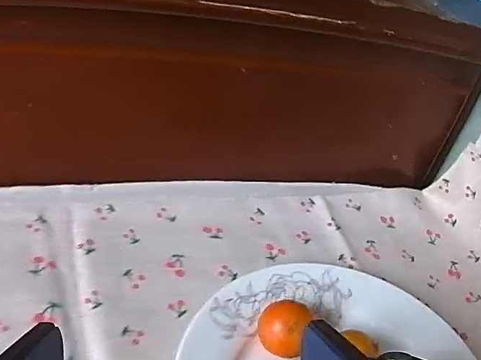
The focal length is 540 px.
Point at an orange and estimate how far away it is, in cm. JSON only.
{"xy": [282, 323], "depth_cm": 28.3}
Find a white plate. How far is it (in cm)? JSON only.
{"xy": [221, 356], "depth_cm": 27.8}
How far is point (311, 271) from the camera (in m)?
0.334
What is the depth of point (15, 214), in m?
0.332
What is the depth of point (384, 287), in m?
0.337
